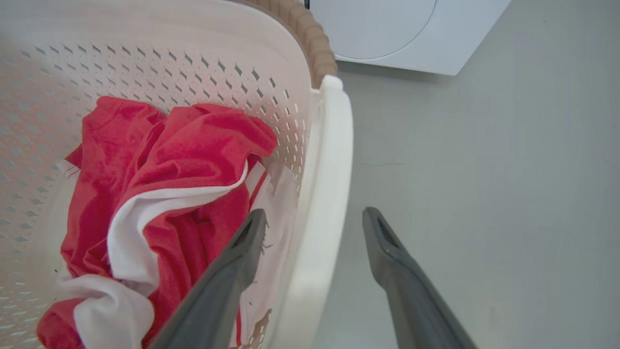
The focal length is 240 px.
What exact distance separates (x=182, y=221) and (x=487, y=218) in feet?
0.922

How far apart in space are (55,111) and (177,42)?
0.493ft

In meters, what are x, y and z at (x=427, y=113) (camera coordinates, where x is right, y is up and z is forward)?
(0.133, 0.068, 0.267)

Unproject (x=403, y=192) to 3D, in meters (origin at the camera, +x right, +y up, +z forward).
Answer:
(0.099, -0.020, 0.251)

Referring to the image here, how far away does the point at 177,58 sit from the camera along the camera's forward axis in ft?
0.520

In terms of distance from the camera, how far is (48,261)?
217mm

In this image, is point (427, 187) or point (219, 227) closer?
point (219, 227)

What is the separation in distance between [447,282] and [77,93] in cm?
37.7

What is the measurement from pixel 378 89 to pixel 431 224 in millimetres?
159

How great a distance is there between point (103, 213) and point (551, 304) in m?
0.413

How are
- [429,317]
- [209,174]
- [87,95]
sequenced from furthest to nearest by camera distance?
[87,95], [209,174], [429,317]

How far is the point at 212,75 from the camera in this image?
0.535 feet

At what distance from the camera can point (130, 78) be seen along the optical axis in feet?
0.591

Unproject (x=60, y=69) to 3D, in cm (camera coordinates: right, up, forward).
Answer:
(-19.4, 8.2, 17.5)

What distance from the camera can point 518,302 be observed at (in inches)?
8.69

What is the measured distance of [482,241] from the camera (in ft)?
0.783

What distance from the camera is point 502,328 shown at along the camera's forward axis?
215mm

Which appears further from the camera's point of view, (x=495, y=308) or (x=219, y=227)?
(x=495, y=308)

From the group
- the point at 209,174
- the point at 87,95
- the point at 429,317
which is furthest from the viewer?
the point at 87,95

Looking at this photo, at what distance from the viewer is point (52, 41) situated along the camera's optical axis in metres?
0.158

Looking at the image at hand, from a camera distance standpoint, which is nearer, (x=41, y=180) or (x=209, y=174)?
(x=209, y=174)

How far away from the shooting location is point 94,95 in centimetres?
19.9

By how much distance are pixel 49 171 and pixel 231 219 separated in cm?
22.0
